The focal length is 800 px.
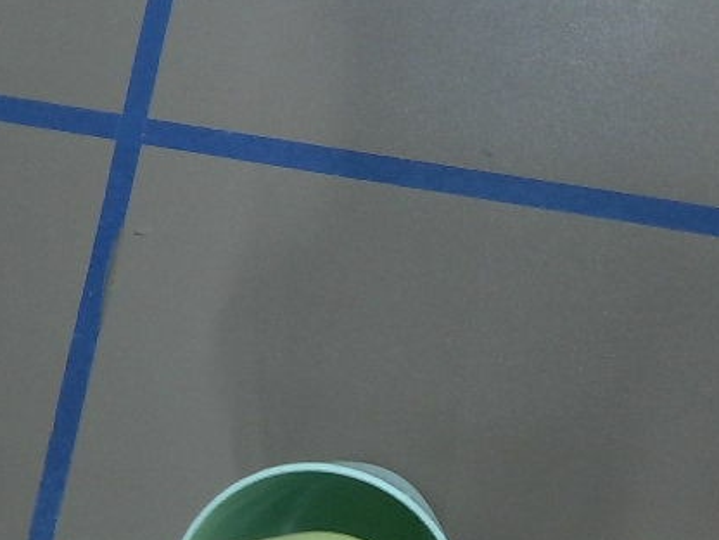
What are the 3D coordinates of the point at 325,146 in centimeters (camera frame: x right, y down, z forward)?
(-1.2, -4.5, 29.2)

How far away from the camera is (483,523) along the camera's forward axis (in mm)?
270

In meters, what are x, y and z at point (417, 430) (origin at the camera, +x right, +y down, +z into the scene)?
(0.020, 0.056, 0.277)

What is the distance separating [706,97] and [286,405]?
18.4cm

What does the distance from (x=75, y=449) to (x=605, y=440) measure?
188 mm

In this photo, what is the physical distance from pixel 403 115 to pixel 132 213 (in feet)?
0.349

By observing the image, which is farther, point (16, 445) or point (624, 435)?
point (16, 445)

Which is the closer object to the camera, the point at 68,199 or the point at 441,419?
the point at 441,419

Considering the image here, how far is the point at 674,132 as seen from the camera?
0.278 metres

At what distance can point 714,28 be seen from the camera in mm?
281

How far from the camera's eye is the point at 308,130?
0.963 ft

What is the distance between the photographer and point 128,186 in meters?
0.299

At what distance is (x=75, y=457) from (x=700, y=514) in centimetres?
21.9

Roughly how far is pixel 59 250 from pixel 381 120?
12.8 centimetres

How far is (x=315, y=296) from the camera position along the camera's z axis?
286mm

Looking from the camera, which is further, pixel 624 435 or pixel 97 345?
pixel 97 345

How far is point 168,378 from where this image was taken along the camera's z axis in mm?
289

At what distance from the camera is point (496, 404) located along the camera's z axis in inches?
10.81

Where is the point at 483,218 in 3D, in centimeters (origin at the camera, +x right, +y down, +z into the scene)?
(4.4, -1.8, 28.3)

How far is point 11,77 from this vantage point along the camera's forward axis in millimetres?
309

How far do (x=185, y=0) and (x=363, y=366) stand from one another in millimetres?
153
